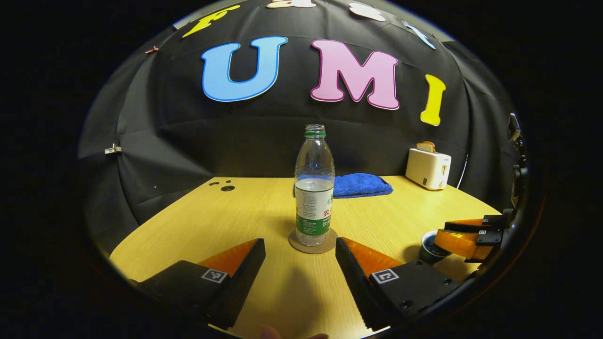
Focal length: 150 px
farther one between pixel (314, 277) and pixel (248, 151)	Pixel (248, 151)
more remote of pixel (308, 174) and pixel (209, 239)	Pixel (209, 239)
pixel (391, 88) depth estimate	0.427 m
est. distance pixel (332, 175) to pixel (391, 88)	0.516 m
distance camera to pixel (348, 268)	0.099 m
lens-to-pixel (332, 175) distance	0.216 m
